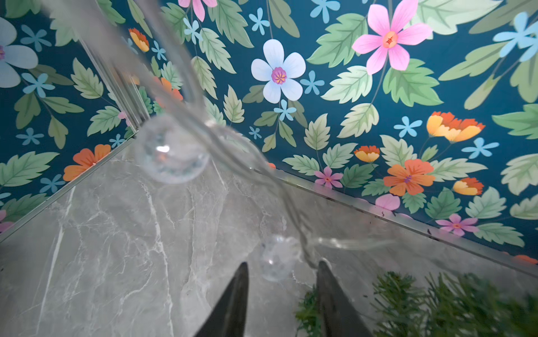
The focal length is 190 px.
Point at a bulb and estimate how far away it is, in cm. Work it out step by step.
Pixel: (281, 253)
Edges: (261, 256), (296, 261)
Span in the image = sqrt((296 - 261)^2 + (261 - 256)^2) = 35 px
Actual span: about 5.5 cm
Depth = focal length * actual span / span in the image = 190 * 5.5 / 35 = 29.9 cm
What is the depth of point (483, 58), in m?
0.195
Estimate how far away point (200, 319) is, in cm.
23.9
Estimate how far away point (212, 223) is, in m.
0.320
